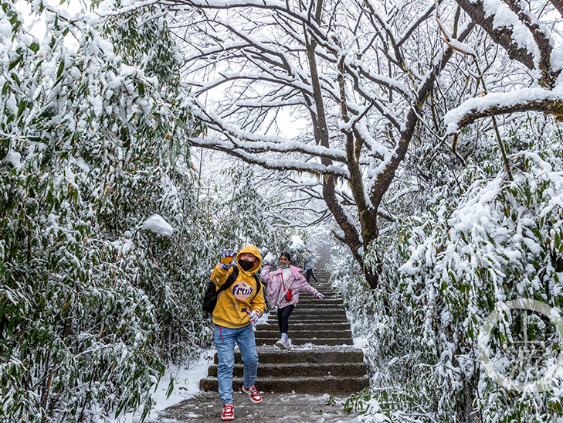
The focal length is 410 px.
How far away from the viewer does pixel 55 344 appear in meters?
2.80

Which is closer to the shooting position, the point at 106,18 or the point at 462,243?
the point at 462,243

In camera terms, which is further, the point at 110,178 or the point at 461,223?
the point at 110,178

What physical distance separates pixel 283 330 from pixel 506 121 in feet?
15.3

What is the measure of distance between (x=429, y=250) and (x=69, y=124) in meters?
2.16

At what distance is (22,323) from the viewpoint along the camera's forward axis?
8.21 ft

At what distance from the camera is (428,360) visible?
3067 millimetres

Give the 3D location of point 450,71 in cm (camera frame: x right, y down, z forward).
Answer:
(282, -233, 667)

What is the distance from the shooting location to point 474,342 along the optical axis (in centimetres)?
218

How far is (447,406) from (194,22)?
19.5ft

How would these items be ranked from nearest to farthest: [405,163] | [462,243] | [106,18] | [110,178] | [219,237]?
[462,243] < [110,178] < [106,18] < [405,163] < [219,237]

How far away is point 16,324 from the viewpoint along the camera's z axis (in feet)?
7.86

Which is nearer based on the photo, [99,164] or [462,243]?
[462,243]

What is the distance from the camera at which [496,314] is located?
2007 mm

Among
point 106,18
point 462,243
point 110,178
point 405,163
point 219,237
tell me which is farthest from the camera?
point 219,237

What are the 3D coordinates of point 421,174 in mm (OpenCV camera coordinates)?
(1669, -442, 4786)

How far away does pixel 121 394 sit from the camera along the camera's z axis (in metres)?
3.48

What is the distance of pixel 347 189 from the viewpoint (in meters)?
9.65

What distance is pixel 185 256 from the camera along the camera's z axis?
532 cm

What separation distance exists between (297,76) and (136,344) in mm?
5638

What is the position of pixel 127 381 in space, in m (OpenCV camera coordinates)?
(-1.18, 1.30, 3.14)

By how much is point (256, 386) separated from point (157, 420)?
5.00 feet

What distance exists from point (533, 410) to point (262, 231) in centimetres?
852
